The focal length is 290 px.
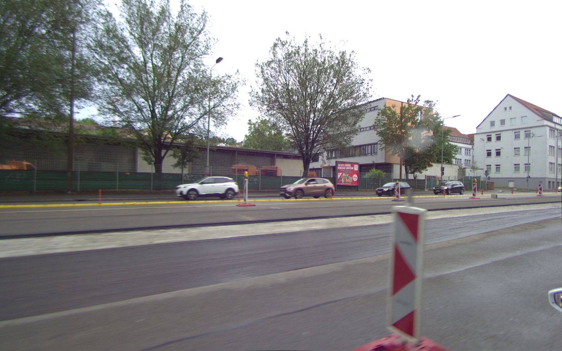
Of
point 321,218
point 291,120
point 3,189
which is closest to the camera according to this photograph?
point 321,218

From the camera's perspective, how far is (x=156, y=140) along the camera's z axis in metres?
24.8

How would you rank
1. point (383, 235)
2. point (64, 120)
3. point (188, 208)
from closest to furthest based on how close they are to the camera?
point (383, 235) < point (188, 208) < point (64, 120)

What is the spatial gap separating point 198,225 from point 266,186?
21.2m

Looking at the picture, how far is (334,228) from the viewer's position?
8.71m

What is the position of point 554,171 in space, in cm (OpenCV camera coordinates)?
(6531, -137, 6935)

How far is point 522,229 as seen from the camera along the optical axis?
8876 millimetres

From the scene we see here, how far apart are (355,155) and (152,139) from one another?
3632 centimetres

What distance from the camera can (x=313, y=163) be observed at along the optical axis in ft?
221

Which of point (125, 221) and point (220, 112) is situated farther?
point (220, 112)

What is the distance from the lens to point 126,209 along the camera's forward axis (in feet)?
35.8

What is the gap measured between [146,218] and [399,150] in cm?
3725

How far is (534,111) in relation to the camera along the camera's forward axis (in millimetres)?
66537

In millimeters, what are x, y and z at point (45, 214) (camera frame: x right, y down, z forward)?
(-7336, 1102, 8906)

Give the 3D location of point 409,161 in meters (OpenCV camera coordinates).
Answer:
(18.27, -2.23, 41.76)

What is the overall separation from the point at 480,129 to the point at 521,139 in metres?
9.51

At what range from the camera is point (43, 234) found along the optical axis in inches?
266

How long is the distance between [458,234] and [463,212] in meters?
6.32

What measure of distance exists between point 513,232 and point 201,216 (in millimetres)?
9337

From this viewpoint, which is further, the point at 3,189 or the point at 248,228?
the point at 3,189

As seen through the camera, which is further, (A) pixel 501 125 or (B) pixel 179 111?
(A) pixel 501 125

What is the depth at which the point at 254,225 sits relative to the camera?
885 cm

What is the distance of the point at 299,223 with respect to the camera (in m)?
9.42
